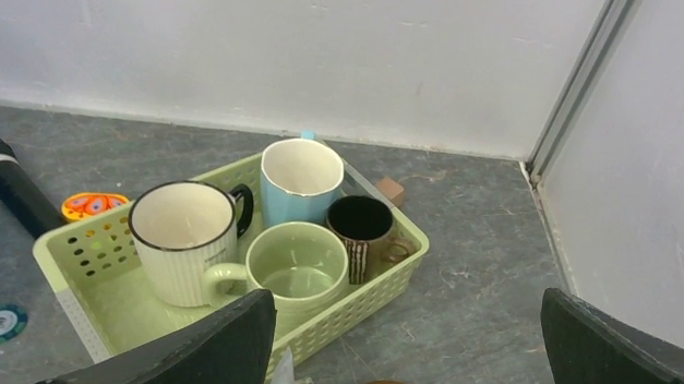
Q: How far forward must the end effector still travel before its fingertips draw level with the tray at [85, 255], in centimetres?
A: 18.4 centimeters
Q: Does the end effector have to travel left to line up with the tray at [85, 255]?
A: Yes
